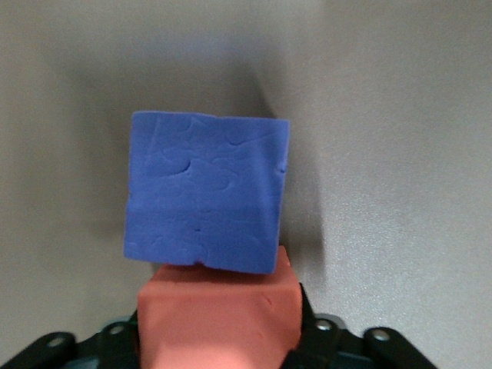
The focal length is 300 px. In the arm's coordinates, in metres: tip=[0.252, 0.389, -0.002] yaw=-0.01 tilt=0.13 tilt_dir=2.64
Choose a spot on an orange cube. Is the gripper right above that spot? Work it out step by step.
Orange cube: pixel (219, 315)
Going straight down, the gripper lands at: (228, 294)
Offset right in the picture ≈ 0.007 m, after correcting for the viewing angle (in raw pixels, the point is left of the landing spot)
Offset up in the picture ≈ 0.015 m, after correcting for the viewing angle (in raw pixels, the point is below the landing spot)
Picture right, in the arm's axes = (cos(yaw), sin(yaw)) = (cos(-0.01), sin(-0.01)) = (1.000, -0.010)
Picture up, in the arm's axes = (-sin(yaw), cos(yaw)) = (0.010, 1.000)
Move = offset right × picture right + offset up × picture up = 0.007 × (1.000, -0.010) + 0.015 × (0.010, 1.000) = (0.007, 0.015) m
Goal = tip + move = (0.252, 0.389) + (0.007, 0.015) = (0.259, 0.404) m
Distance to move = √(0.007² + 0.015²) = 0.017 m
Lined up (within 0.02 m)? 0.017 < 0.02, so yes
